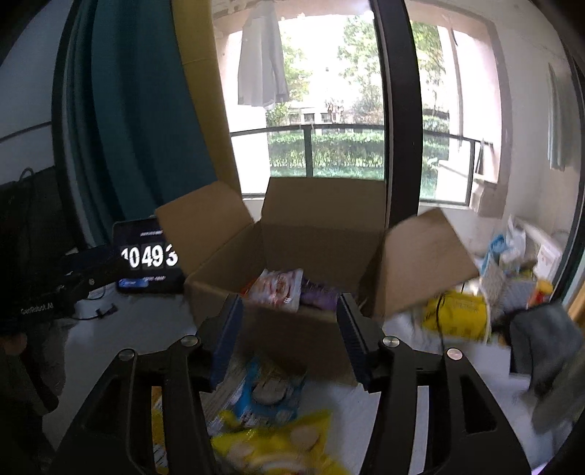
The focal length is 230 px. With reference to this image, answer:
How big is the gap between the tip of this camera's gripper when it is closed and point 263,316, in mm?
139

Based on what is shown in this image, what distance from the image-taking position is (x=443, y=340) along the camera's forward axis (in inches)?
10.92

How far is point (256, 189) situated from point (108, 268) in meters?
2.01

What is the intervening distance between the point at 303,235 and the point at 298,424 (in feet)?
1.17

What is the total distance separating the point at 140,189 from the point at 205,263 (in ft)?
0.93

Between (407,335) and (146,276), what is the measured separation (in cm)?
55.2

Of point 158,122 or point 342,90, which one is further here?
point 342,90

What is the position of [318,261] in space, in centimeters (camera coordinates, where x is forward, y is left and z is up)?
(47.7, -6.0, -4.7)

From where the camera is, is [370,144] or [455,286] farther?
[370,144]

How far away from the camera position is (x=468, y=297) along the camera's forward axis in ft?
0.93

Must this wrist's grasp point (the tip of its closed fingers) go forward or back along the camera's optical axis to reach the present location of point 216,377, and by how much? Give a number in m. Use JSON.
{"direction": "back", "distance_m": 0.059}

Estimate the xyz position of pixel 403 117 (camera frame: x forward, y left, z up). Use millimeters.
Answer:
(351, -219, 236)

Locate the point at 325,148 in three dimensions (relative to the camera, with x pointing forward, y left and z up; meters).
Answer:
(1.753, -0.300, 0.753)

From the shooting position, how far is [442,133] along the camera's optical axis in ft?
4.79

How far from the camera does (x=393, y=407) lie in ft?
0.15

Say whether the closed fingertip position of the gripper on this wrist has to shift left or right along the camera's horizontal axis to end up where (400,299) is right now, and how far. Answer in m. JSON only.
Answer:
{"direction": "right", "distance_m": 0.121}

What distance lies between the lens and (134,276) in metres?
0.43

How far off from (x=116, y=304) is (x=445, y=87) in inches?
96.95

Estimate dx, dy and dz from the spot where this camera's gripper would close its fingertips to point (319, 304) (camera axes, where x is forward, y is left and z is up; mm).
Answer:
(257, -51, -79)

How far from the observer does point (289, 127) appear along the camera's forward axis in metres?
1.74

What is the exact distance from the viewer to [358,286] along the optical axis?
45.4 cm

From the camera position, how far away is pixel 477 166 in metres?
1.43

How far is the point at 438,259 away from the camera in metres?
0.23

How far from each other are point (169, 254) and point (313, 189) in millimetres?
348

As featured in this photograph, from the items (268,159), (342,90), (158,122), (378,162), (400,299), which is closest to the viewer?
(400,299)

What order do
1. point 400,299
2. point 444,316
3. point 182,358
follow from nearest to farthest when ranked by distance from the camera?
point 182,358, point 400,299, point 444,316

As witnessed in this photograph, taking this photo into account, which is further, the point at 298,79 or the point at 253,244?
the point at 298,79
